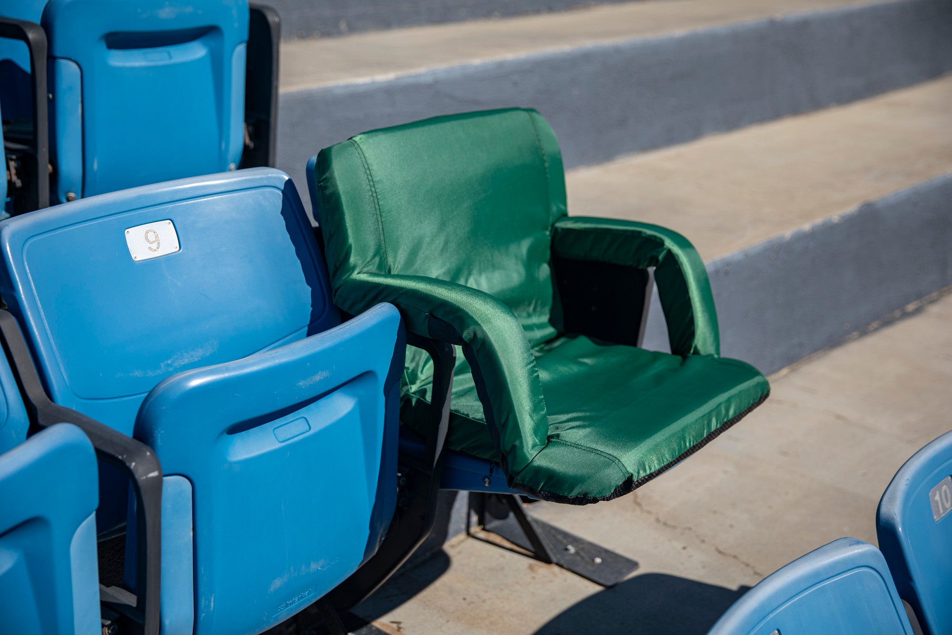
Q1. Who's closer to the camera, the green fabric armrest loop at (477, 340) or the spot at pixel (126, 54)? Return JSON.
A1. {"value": "green fabric armrest loop at (477, 340)"}

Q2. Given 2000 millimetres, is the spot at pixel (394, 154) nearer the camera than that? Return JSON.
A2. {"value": false}

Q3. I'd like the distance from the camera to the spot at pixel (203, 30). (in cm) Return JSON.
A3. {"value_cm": 259.1}

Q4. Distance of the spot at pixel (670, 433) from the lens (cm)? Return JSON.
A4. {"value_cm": 216.2}

